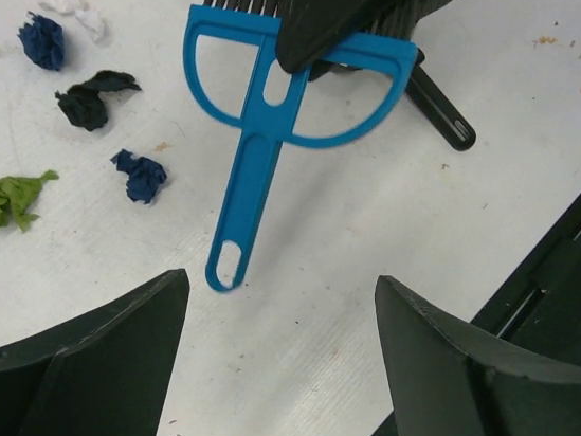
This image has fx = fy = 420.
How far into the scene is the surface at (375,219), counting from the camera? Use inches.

13.9 inches

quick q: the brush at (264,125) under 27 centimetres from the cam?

Yes

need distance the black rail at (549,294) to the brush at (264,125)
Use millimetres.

313 millimetres

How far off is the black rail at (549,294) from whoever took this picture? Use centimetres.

35.7 centimetres

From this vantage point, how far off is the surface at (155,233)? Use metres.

0.337 metres

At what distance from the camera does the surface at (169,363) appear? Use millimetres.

129 millimetres

